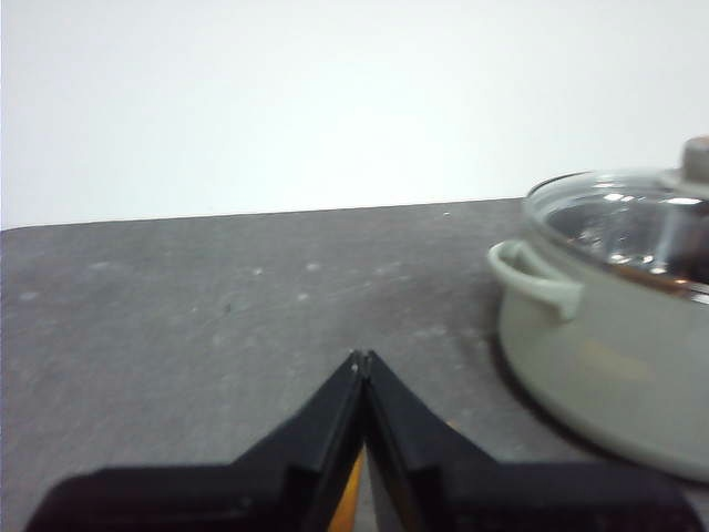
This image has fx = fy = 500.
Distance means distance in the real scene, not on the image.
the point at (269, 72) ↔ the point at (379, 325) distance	39.6 cm
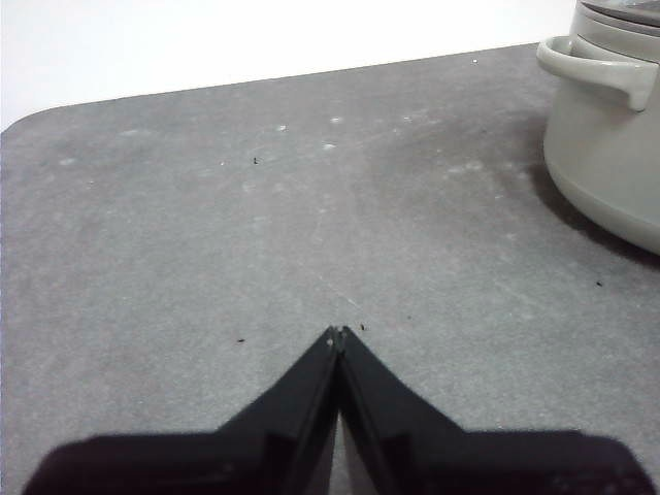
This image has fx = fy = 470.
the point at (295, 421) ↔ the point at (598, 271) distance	27.4 cm
